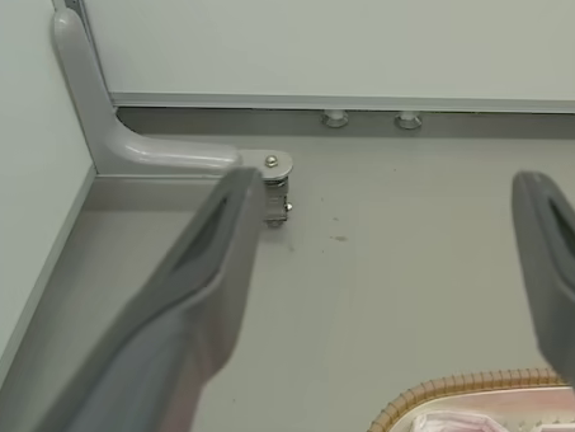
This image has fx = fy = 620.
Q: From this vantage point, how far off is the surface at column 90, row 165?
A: About 0.677 m.
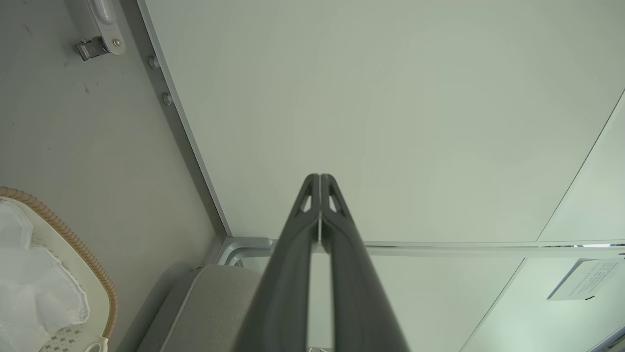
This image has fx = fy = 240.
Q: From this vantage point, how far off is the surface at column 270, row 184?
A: About 0.763 m.
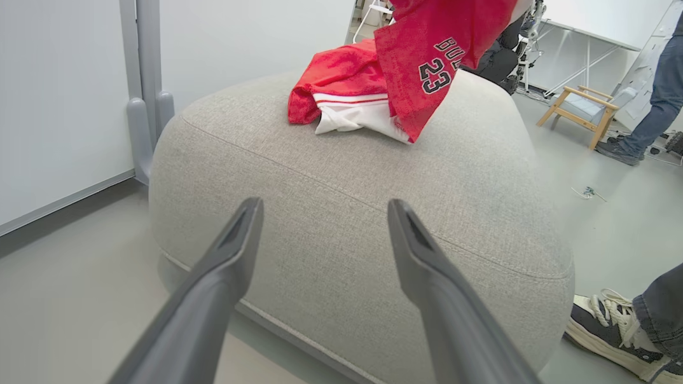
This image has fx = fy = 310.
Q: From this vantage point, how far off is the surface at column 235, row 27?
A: About 0.749 m.
